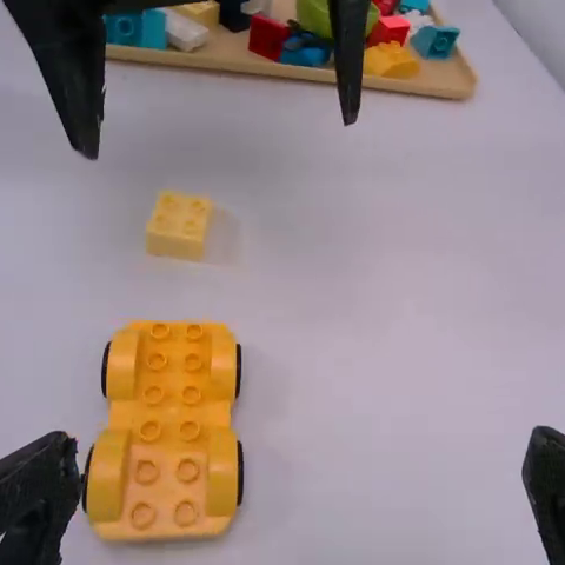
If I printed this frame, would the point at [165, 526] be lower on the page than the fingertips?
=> yes
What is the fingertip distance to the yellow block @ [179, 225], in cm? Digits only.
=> 19.7
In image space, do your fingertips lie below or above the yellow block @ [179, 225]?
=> below
